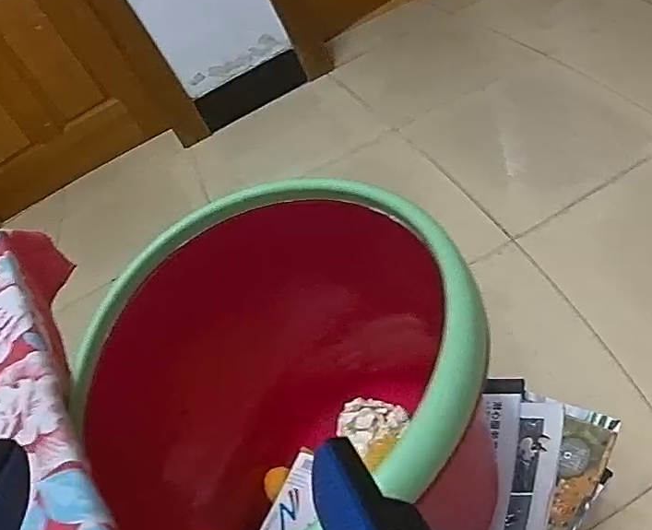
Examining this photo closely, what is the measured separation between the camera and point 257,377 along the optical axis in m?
0.44

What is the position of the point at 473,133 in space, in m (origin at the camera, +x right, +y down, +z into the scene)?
(0.354, -0.301, 1.267)

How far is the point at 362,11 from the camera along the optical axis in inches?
77.75

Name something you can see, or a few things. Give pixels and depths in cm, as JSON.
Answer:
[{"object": "white-and-blue carton", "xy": [285, 511], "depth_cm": 42.5}]

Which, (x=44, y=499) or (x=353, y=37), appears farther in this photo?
(x=353, y=37)

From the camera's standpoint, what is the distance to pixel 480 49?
153.1 cm

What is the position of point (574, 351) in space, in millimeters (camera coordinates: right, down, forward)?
(387, 120, 800)

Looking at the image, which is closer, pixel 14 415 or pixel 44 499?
pixel 44 499

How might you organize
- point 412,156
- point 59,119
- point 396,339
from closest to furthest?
1. point 396,339
2. point 412,156
3. point 59,119

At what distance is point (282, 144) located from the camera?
153.1 cm

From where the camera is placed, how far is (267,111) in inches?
67.04

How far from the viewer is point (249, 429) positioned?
458 mm

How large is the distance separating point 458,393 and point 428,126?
47.61 inches

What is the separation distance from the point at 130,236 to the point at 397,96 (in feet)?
2.72

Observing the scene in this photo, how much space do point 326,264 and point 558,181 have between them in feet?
2.79

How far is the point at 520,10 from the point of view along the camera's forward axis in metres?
1.63

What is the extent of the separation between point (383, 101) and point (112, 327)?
4.238 ft

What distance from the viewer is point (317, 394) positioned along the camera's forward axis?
478 millimetres
